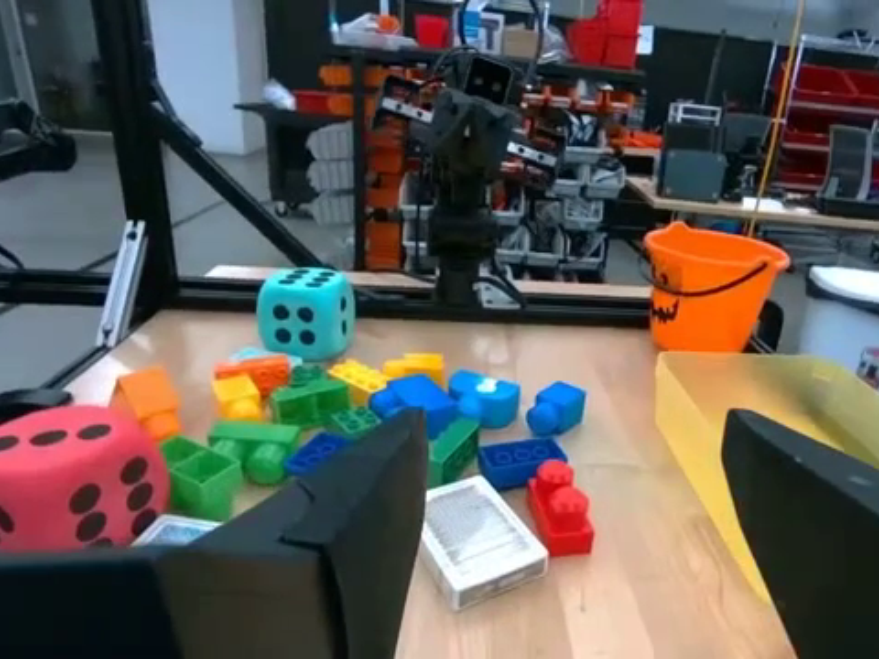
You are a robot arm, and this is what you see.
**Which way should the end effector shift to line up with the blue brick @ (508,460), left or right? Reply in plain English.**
Left for the blue brick @ (508,460).

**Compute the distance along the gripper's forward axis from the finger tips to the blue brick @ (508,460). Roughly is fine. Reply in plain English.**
291 mm along the approach axis.

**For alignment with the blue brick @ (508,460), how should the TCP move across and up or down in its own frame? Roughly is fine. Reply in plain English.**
It's 24 mm left and 193 mm down in the gripper's frame.

